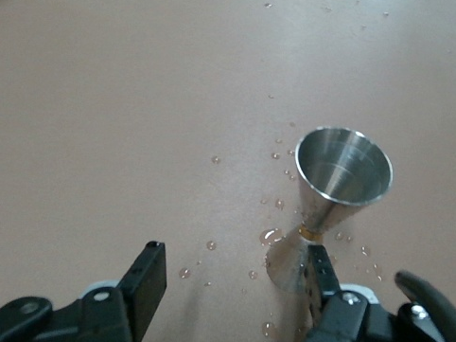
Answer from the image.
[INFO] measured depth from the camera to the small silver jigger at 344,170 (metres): 0.20
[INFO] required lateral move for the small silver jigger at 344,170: right
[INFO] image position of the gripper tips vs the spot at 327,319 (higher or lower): higher
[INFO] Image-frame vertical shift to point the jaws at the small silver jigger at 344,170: up
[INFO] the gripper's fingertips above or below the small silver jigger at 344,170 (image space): below
